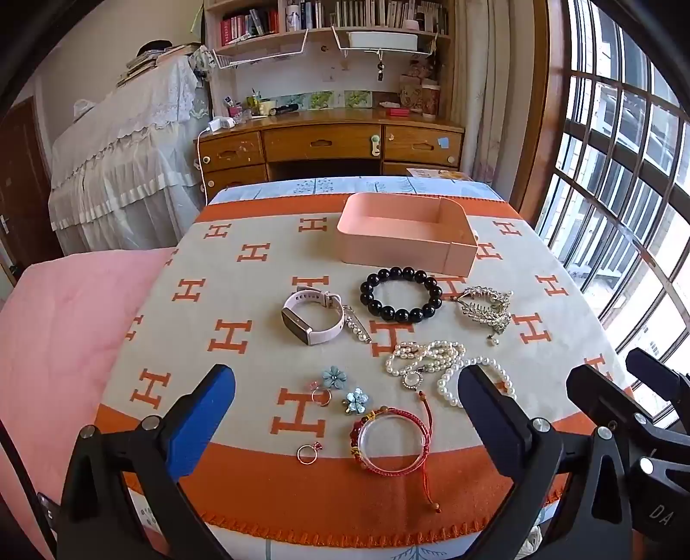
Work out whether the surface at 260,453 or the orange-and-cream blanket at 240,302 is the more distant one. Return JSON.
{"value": "orange-and-cream blanket at 240,302"}
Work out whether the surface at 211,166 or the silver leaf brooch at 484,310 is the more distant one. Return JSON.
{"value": "surface at 211,166"}
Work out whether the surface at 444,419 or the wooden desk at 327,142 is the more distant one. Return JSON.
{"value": "wooden desk at 327,142"}
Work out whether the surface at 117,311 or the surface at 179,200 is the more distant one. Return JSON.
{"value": "surface at 179,200"}
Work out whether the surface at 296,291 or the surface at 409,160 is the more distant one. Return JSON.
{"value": "surface at 409,160"}
